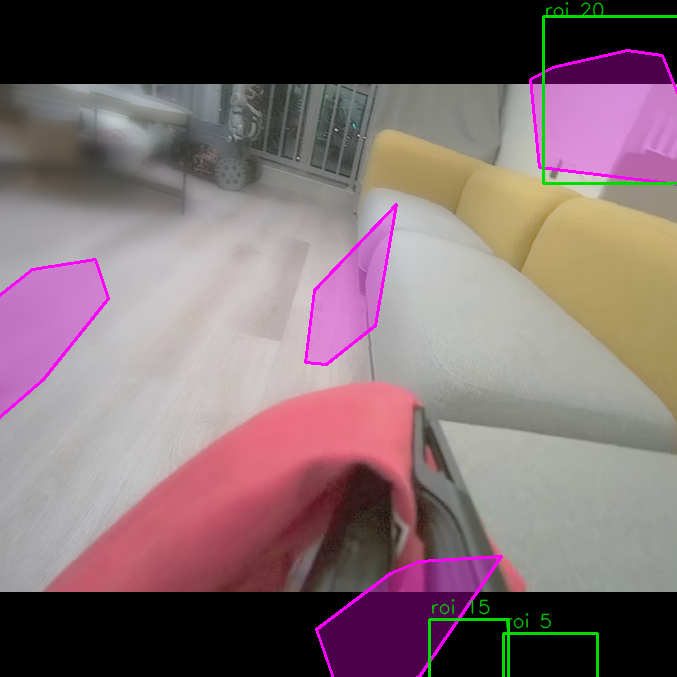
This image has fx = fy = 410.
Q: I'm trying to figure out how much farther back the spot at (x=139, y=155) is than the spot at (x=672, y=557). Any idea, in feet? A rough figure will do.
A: Around 8 feet.
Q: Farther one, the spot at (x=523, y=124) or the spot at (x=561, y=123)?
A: The spot at (x=523, y=124).
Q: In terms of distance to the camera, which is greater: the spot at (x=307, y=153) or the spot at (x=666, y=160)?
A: The spot at (x=307, y=153).
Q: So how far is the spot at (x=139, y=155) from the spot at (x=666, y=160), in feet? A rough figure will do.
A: Around 10 feet.
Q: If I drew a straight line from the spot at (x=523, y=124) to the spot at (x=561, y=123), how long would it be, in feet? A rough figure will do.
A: Around 2 feet.
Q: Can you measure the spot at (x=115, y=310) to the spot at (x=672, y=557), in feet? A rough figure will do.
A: Around 5 feet.
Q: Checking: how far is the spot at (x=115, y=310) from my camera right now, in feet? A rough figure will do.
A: Around 4 feet.
